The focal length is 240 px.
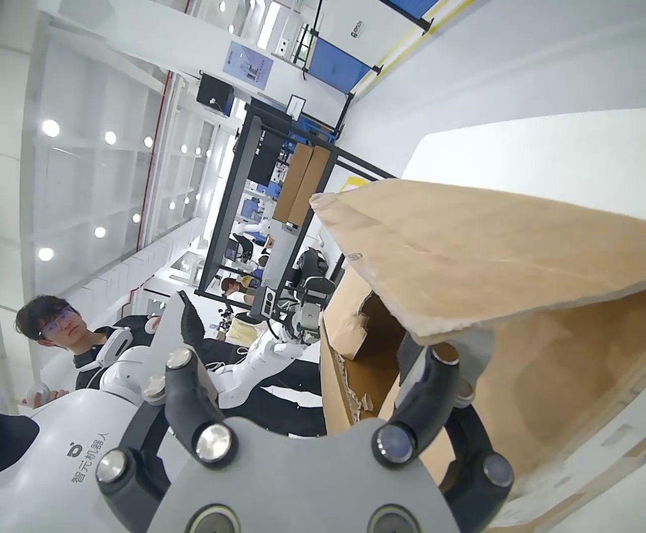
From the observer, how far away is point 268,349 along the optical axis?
2.070ft

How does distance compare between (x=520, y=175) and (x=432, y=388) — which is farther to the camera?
(x=520, y=175)

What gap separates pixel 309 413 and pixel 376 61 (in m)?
3.93

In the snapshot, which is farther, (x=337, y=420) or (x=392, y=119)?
(x=392, y=119)

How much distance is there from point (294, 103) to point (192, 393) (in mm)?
4215

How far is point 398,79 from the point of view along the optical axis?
8.224 ft

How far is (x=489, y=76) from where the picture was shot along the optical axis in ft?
4.29

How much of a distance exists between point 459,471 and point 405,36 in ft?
11.84

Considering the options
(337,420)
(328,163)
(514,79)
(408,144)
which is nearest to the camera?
(337,420)

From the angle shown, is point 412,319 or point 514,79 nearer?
point 412,319

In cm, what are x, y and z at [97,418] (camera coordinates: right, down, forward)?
(-37.1, 25.7, 37.7)

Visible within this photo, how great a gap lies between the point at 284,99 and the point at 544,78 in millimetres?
3597

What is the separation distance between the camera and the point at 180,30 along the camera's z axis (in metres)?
3.20

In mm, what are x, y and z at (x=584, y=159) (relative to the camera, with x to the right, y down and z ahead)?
(297, -117, 251)

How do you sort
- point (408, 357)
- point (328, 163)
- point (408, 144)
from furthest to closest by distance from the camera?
1. point (408, 144)
2. point (328, 163)
3. point (408, 357)

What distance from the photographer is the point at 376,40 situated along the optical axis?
269.7 cm

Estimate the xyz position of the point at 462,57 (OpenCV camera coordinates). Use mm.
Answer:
(996, -1447, 1605)

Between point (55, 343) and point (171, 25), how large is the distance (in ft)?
14.77

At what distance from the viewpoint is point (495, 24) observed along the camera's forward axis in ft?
4.49

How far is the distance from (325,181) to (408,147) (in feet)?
4.40

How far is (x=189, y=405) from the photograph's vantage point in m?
0.07

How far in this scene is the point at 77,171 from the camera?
11.691 ft

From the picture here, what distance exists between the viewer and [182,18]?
10.312 ft
